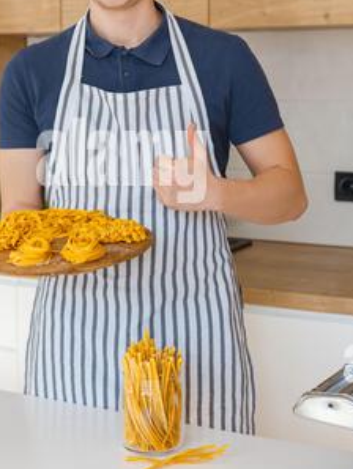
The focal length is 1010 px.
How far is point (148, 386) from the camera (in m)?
1.33
